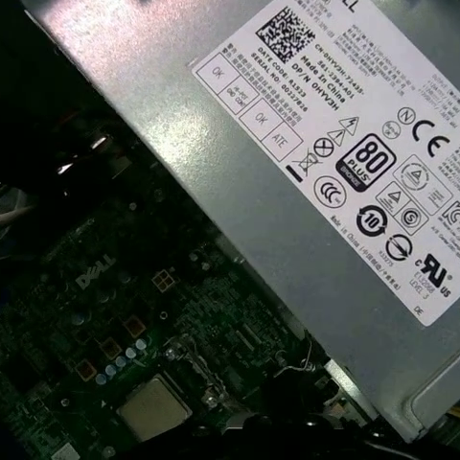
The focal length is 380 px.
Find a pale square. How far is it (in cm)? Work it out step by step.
Pixel: (153, 407)
Endpoints: (129, 428), (177, 392)
Apparent span = √((177 − 129)² + (428 − 392)²) = 60 px
True span ≈ 3.3 cm
Distance = focal length × true span / apparent span = 380 × 3.3 / 60 = 20.9 cm
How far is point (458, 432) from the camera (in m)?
0.223
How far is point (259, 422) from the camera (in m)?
0.106
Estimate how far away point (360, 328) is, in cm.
8.2
